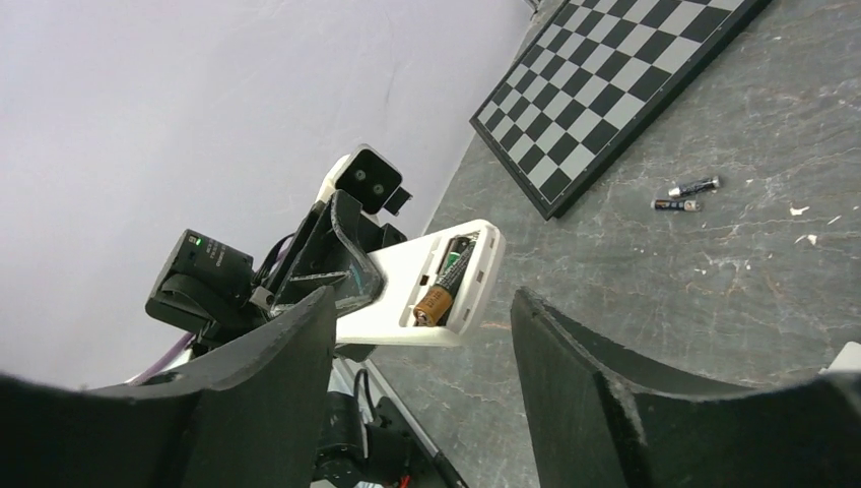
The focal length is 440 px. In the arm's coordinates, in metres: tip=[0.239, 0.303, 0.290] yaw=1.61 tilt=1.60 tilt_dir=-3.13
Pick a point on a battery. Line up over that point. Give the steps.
Battery: pixel (707, 183)
Going straight down, the gripper lands at: (752, 453)
Gap right in the image ≈ 0.060 m (measured parallel to the ground, though from here the point appears left of the landing spot)
Gap up in the image ≈ 0.206 m
Image right, in the arm's axes = (cos(yaw), sin(yaw)) = (cos(1.61), sin(1.61)) = (-0.039, 0.999)
Image up, in the arm's axes = (-sin(yaw), cos(yaw)) = (-0.999, -0.039)
Move = gap right × image right + gap up × image up = 0.060 × (-0.039, 0.999) + 0.206 × (-0.999, -0.039) = (-0.208, 0.052) m
Target = tip + move = (0.239, 0.303) + (-0.208, 0.052) = (0.031, 0.355) m
Distance to move = √((-0.208)² + 0.052²) = 0.214 m
Already lined up (within 0.02 m)? 0.214 ≥ 0.02, so no
